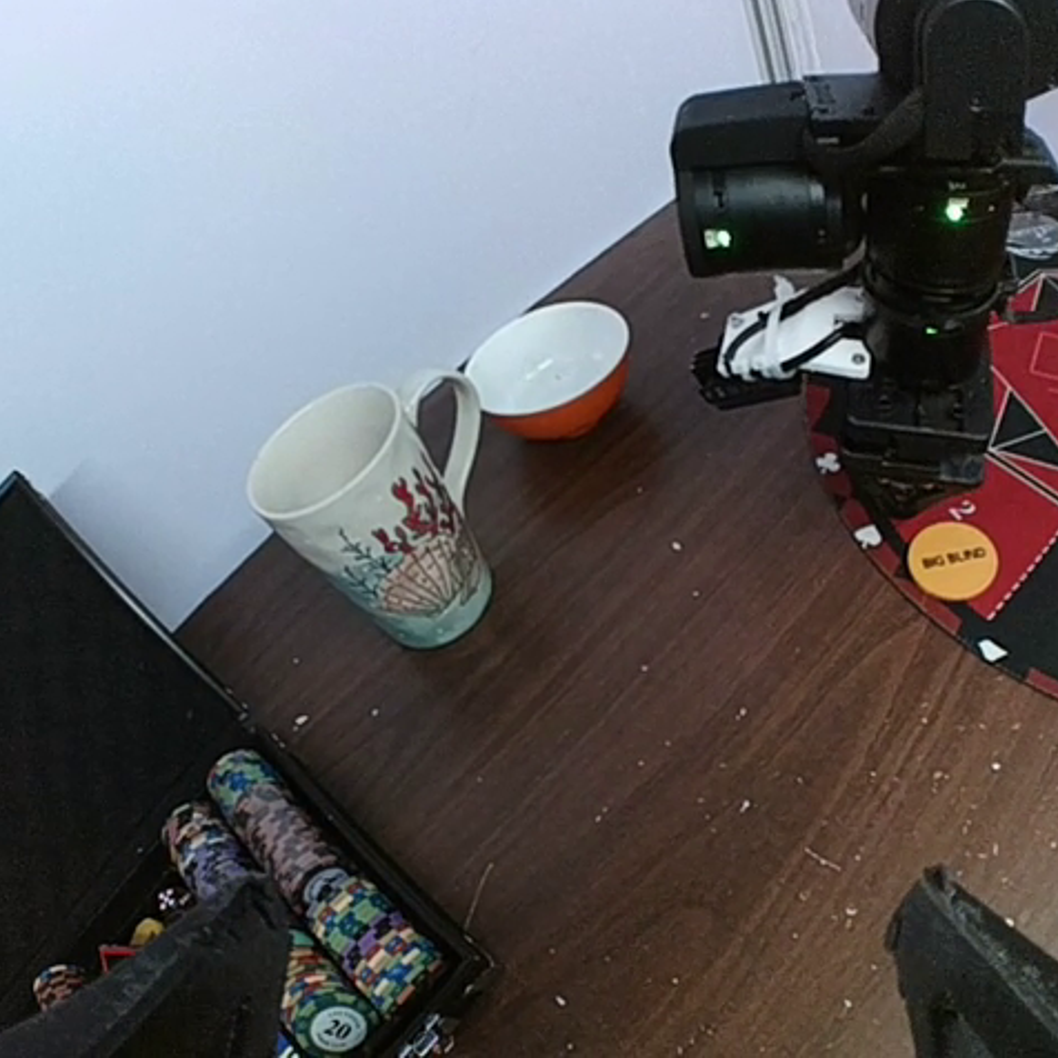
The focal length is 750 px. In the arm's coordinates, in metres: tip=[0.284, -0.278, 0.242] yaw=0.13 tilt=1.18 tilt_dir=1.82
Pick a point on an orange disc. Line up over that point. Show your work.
Orange disc: pixel (950, 556)
Where the gripper would land: (759, 1030)
Gap right in the image ≈ 0.128 m
Gap up in the image ≈ 0.215 m
Image right, in the arm's axes = (cos(yaw), sin(yaw)) = (cos(0.13), sin(0.13)) = (0.992, 0.130)
Image up, in the arm's axes = (-sin(yaw), cos(yaw)) = (-0.130, 0.992)
Move = gap right × image right + gap up × image up = 0.128 × (0.992, 0.130) + 0.215 × (-0.130, 0.992) = (0.099, 0.230) m
Goal = tip + move = (0.284, -0.278) + (0.099, 0.230) = (0.383, -0.048) m
Length of the move = √(0.099² + 0.230²) = 0.250 m
Lined up to begin with (within 0.02 m)? 0.250 ≥ 0.02, so no
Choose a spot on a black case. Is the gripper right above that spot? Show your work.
Black case: pixel (36, 723)
Where the gripper would land: (759, 1030)
Gap right in the image ≈ -0.378 m
Gap up in the image ≈ 0.128 m
Image right, in the arm's axes = (cos(yaw), sin(yaw)) = (cos(0.13), sin(0.13)) = (0.992, 0.130)
Image up, in the arm's axes = (-sin(yaw), cos(yaw)) = (-0.130, 0.992)
Move = gap right × image right + gap up × image up = -0.378 × (0.992, 0.130) + 0.128 × (-0.130, 0.992) = (-0.392, 0.078) m
Goal = tip + move = (0.284, -0.278) + (-0.392, 0.078) = (-0.108, -0.200) m
Length of the move = √((-0.392)² + 0.078²) = 0.400 m
Lined up (within 0.02 m)? 0.400 ≥ 0.02, so no
